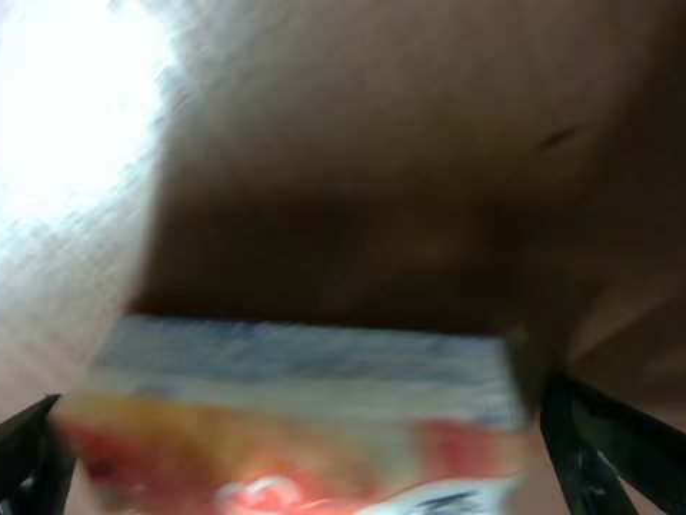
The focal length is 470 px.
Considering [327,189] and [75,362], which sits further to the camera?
[75,362]

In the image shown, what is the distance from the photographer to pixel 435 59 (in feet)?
0.21

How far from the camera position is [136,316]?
0.302ft

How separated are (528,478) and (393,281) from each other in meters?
0.07

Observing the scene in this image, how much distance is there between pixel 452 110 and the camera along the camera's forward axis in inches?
2.71

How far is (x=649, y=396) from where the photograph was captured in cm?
10.1

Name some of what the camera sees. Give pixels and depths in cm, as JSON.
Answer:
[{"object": "box", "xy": [300, 408], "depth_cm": 7.8}]

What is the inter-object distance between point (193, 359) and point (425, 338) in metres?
0.04

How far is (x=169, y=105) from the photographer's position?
0.07 metres

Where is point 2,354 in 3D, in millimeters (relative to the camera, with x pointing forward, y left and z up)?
(99, 79, -22)

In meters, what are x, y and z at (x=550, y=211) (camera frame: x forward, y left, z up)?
(0.078, -0.033, 0.007)

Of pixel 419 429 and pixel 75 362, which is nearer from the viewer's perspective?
pixel 419 429

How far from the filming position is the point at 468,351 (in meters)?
0.09

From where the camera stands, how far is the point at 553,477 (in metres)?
0.12

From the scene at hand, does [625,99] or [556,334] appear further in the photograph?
[556,334]

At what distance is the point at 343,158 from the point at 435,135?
1.4 centimetres

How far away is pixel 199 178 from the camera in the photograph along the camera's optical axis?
0.246 feet

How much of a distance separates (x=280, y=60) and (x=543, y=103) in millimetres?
38
